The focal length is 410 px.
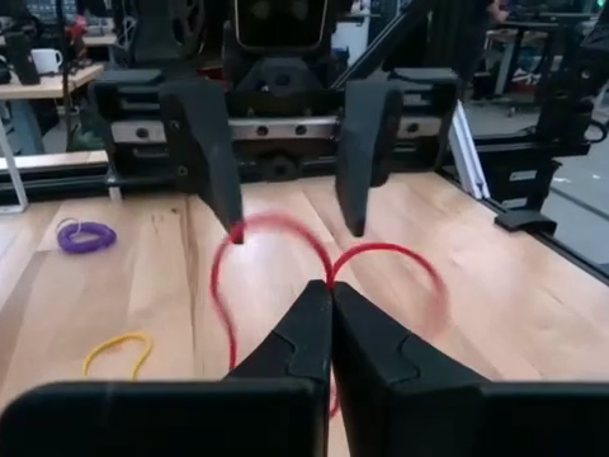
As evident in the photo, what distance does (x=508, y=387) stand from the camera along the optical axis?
3.6cm

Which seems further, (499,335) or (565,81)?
(565,81)

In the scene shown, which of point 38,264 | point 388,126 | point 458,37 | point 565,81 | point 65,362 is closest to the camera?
point 388,126

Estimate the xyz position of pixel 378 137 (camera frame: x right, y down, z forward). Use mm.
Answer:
(35, -43, 195)

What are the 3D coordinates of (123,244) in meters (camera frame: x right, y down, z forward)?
(-0.172, 0.015, 0.385)

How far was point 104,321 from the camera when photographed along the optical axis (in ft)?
0.955

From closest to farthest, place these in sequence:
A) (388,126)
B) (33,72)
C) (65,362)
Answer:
(388,126) < (65,362) < (33,72)

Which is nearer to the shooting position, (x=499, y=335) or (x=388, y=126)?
(x=388, y=126)

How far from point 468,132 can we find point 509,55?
392.7cm

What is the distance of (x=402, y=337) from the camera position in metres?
0.073

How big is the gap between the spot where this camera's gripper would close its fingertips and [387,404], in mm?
51

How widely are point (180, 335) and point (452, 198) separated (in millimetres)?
354

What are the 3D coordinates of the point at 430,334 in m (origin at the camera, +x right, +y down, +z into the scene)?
(0.088, 0.074, 0.288)

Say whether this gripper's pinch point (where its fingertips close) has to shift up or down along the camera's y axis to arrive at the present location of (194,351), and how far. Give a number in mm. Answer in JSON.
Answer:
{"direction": "down", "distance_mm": 61}

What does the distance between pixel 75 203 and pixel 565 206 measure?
8.441 feet

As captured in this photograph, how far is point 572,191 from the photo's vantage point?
2.547m

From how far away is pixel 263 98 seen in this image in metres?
0.205

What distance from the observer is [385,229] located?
1.392 feet

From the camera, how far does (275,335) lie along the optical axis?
0.074 meters

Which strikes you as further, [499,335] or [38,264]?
[38,264]

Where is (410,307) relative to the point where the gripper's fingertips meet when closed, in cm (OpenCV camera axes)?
(7.3, 4.0, 20.3)

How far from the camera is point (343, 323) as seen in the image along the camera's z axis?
0.084m

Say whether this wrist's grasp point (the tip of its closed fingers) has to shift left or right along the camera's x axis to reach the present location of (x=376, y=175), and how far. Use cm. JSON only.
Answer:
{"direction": "right", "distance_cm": 3.1}

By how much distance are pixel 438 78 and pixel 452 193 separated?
328 mm

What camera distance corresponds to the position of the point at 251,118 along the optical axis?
0.208m

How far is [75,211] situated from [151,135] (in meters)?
0.302

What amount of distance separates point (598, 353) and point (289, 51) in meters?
0.274
